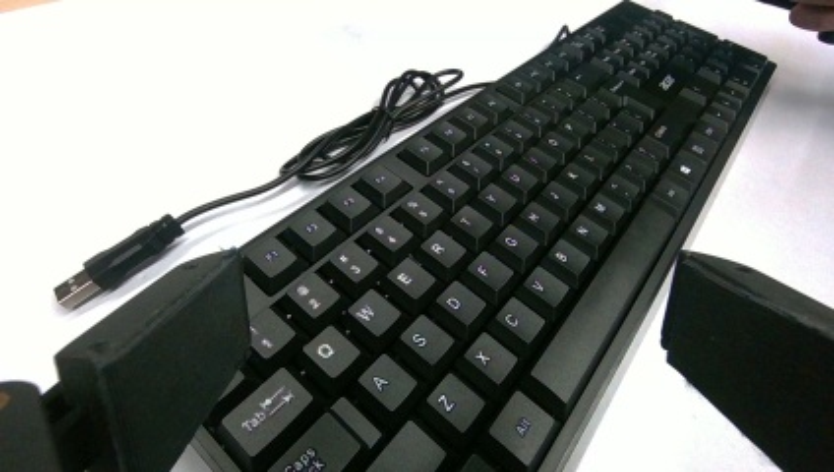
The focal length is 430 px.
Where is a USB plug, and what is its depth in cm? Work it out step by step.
Pixel: (117, 260)
Endpoints: (110, 248), (126, 275)
Apparent span = √((126 - 110)² + (275 - 248)²) = 31 px
True span ≈ 1.2 cm
Depth = focal length · true span / apparent span = 430 · 1.2 / 31 = 16.6 cm
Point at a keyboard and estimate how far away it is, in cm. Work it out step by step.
Pixel: (453, 286)
Endpoints: (339, 183), (631, 338)
Apparent span = √((631 - 339)² + (338 - 183)²) = 331 px
True span ≈ 13.0 cm
Depth = focal length · true span / apparent span = 430 · 13.0 / 331 = 16.9 cm
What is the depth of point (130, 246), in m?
0.161
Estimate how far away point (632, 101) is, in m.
0.254
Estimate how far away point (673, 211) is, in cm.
19.7
